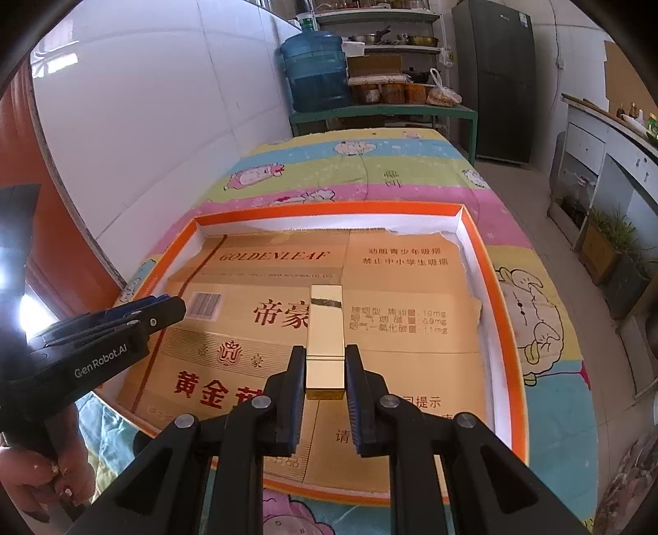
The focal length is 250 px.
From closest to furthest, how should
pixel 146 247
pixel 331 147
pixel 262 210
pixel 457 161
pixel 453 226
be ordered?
pixel 453 226 → pixel 262 210 → pixel 146 247 → pixel 457 161 → pixel 331 147

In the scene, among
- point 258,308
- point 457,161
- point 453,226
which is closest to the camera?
point 258,308

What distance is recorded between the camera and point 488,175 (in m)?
1.39

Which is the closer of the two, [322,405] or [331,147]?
[322,405]

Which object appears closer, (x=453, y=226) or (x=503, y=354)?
(x=503, y=354)

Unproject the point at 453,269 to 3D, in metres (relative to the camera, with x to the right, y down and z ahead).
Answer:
(0.103, -0.015, 0.187)

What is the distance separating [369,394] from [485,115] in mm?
2159

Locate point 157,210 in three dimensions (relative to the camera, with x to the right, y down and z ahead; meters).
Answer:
(-0.268, -0.123, 0.323)

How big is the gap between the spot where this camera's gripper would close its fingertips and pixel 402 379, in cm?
4.8

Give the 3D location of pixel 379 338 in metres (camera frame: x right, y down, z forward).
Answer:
(0.034, 0.033, 0.158)

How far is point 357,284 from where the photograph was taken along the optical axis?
0.631 feet

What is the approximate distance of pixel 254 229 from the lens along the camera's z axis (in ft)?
0.87

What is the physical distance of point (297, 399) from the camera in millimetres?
82

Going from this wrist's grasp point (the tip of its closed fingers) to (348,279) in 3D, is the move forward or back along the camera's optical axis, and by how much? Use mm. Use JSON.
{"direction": "forward", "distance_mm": 68}

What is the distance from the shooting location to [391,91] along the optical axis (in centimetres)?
79.5

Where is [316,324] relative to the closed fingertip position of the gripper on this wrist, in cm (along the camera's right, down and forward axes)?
(-0.6, -1.8, -0.7)

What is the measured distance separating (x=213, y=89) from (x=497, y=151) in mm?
2067

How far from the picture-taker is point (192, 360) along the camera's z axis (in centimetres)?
16.7

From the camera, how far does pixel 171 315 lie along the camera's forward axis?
0.15m

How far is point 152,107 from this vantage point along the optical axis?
0.26 metres

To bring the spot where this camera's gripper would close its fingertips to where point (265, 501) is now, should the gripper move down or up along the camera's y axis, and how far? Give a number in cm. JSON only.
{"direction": "down", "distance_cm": 8.0}

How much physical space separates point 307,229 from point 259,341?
0.13 m

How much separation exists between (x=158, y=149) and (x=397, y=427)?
1.530 ft

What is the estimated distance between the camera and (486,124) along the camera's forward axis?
4.392 feet

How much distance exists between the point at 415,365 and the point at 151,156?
0.45 m

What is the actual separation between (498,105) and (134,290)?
7.450 ft

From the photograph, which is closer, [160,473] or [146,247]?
[160,473]
